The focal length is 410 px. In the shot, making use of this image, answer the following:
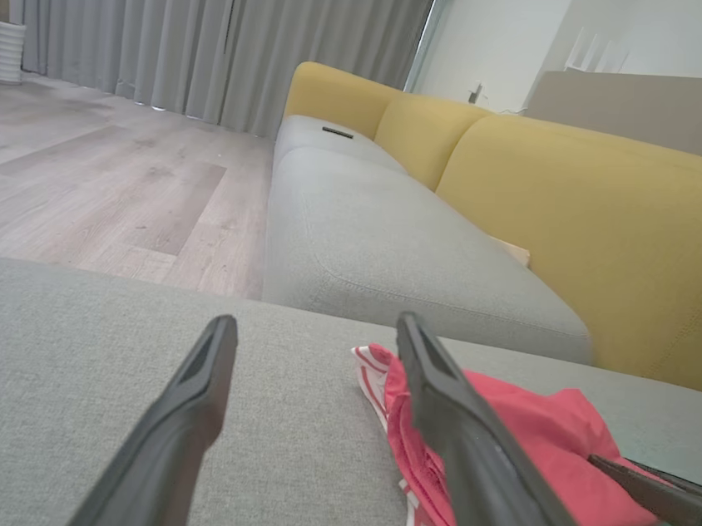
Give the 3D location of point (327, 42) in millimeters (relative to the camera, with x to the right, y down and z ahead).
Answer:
(-198, -1785, 3385)

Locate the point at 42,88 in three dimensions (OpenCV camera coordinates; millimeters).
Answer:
(-2156, -1234, 2677)

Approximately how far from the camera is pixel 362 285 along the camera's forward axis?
24.40 inches

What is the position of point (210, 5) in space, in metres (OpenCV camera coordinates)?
(-1.088, -1.993, 3.134)

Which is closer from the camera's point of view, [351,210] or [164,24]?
[351,210]

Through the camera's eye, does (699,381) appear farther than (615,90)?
No

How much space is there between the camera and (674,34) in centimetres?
152.2

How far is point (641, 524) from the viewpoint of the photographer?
0.811 ft

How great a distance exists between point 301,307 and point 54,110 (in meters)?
2.546

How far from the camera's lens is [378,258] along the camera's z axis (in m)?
0.679

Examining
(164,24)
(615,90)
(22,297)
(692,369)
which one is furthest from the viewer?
(164,24)

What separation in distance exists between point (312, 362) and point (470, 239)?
69.5cm

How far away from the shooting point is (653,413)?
1.457ft

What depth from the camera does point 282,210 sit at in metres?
0.998

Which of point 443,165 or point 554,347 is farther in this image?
point 443,165

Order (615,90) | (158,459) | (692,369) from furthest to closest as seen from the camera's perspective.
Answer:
(615,90) > (692,369) > (158,459)

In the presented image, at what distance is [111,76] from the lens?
320.8cm

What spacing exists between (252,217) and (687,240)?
1392mm

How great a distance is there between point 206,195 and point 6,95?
159.7cm

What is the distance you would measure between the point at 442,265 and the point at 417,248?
5.7cm

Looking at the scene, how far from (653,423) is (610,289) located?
0.452 metres

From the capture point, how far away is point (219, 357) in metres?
0.087

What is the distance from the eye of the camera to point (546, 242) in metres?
1.016
